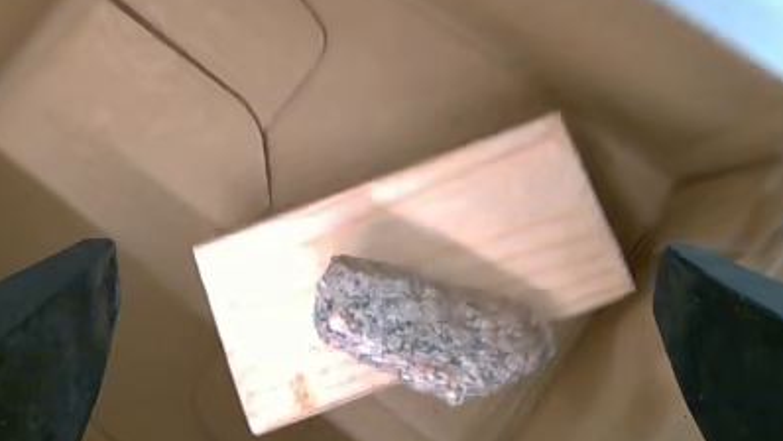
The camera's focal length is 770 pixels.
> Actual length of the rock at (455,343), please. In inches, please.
Around 2.5 inches long.
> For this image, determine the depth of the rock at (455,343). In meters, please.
0.199 meters.
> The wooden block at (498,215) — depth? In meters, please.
Roughly 0.237 meters.
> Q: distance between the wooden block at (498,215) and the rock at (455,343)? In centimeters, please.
The distance is about 5.2 centimeters.
